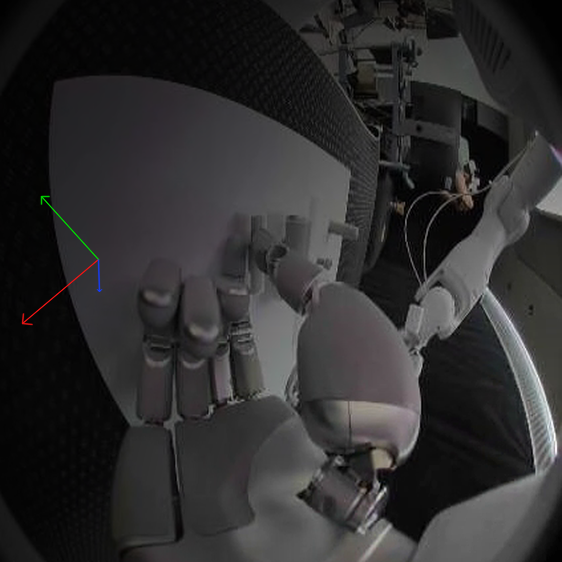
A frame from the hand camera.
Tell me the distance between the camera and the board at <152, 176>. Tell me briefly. Close to 0.073 m.
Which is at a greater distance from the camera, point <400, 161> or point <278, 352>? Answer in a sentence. Point <400, 161> is the farther one.
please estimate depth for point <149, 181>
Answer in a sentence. The camera is 0.073 m from point <149, 181>.
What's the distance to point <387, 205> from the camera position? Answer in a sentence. It's roughly 1.251 m from the lens.
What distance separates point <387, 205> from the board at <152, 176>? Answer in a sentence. My estimate is 1.561 m.
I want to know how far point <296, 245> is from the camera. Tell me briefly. Looks like 0.149 m.
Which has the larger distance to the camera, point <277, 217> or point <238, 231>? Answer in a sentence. Point <277, 217>, it's more distant.
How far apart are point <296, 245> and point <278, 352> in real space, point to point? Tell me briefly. roughly 0.134 m
